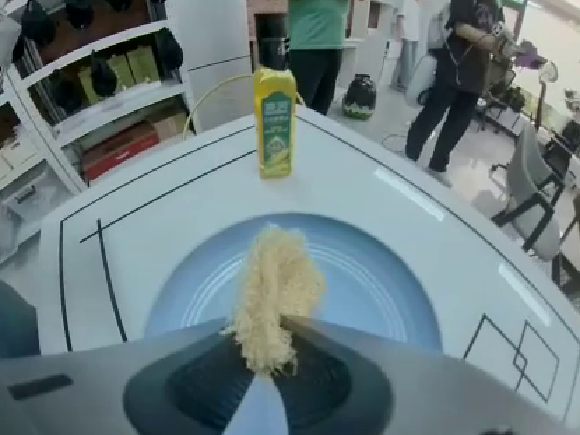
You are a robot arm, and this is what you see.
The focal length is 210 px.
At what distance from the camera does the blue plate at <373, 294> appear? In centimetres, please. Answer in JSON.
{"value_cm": 18.4}
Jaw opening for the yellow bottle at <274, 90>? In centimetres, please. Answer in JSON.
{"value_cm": 4.7}
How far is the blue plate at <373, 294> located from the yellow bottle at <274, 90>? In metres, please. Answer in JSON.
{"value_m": 0.237}
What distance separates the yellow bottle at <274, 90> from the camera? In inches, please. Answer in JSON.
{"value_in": 8.4}
